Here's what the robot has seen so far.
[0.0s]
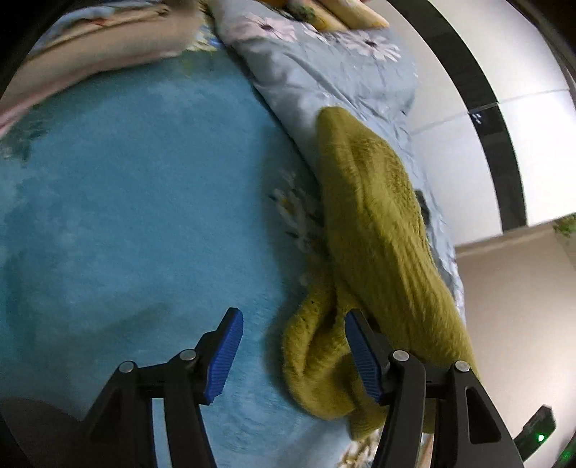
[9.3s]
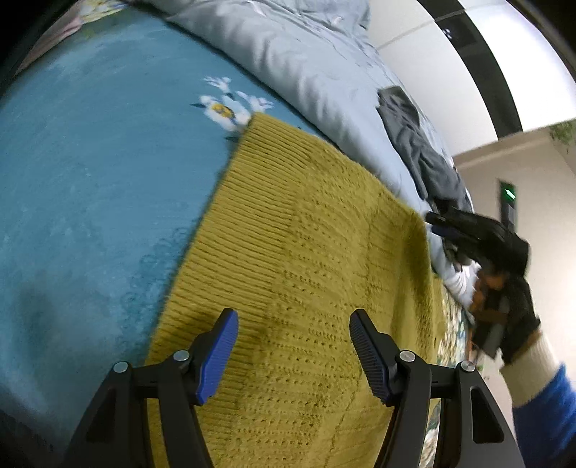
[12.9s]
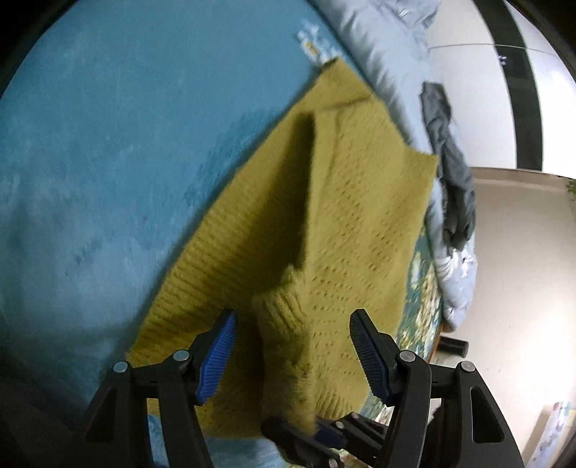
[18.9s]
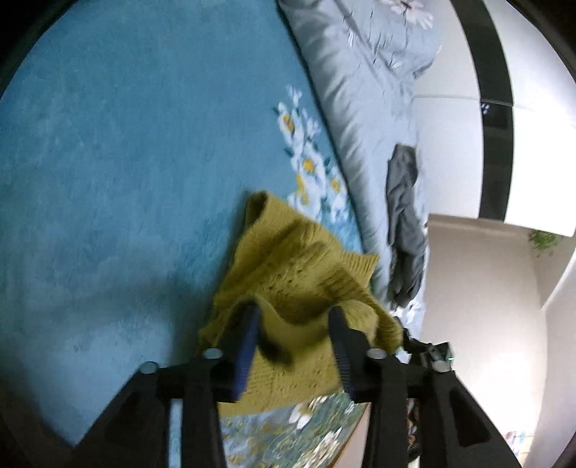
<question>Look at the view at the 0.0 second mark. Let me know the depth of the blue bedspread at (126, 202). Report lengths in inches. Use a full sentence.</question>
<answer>From the lens, the blue bedspread at (126, 202) is about 5.5 inches away.</answer>
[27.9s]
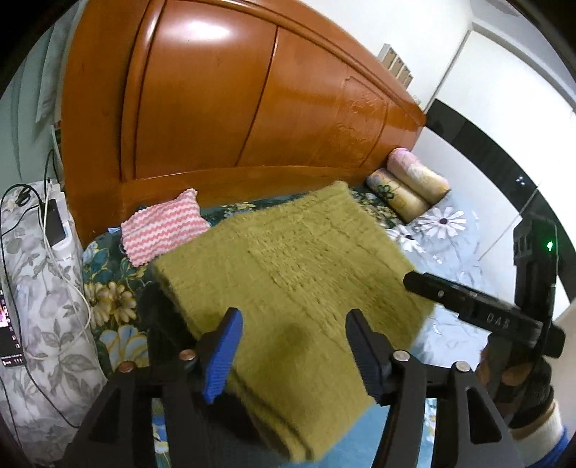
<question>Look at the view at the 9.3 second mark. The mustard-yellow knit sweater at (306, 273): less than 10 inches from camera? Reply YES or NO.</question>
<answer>YES.</answer>
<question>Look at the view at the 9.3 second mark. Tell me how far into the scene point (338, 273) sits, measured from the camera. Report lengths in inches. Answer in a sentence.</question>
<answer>The distance between the camera and point (338, 273) comes out to 7.2 inches.</answer>
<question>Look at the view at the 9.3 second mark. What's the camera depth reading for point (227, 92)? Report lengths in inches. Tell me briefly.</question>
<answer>Point (227, 92) appears at a camera distance of 7.3 inches.</answer>
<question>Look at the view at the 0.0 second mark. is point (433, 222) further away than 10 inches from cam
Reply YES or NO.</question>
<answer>YES.</answer>
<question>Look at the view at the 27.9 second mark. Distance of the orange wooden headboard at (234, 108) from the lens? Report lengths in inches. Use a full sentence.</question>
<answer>The scene depth at the orange wooden headboard at (234, 108) is 15.0 inches.</answer>
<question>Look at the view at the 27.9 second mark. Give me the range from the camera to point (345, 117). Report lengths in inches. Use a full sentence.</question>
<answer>By my estimate, point (345, 117) is 23.9 inches from the camera.</answer>
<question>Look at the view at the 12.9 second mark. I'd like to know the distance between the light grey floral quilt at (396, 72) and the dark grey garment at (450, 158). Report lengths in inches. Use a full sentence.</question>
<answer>As the crow flies, the light grey floral quilt at (396, 72) to the dark grey garment at (450, 158) is 9.6 inches.</answer>
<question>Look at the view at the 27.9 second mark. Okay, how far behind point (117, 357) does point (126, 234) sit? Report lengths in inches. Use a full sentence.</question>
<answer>Subtracting the depth of point (117, 357) from that of point (126, 234) gives 5.4 inches.</answer>
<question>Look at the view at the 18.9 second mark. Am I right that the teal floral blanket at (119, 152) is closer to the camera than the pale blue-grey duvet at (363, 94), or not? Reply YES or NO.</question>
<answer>YES.</answer>
